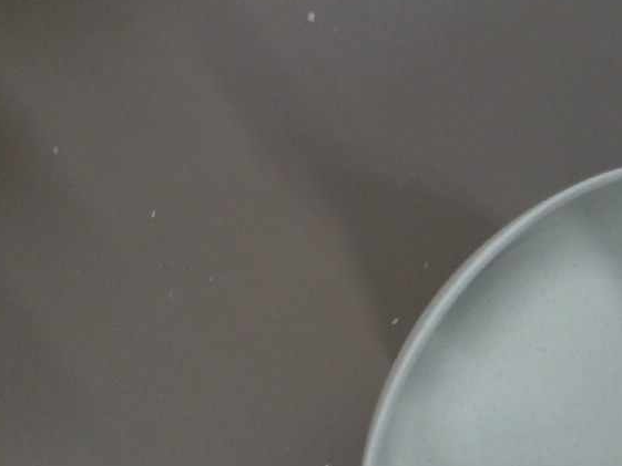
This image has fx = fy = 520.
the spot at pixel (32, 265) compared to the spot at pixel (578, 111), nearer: The spot at pixel (32, 265).
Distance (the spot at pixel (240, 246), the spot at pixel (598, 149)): 0.182m.
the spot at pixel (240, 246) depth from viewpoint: 0.225m.
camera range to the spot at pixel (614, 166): 0.254m.
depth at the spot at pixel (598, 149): 0.252m.
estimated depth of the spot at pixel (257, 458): 0.227m.
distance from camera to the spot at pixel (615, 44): 0.253m.
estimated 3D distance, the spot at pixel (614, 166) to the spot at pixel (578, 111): 0.034m.
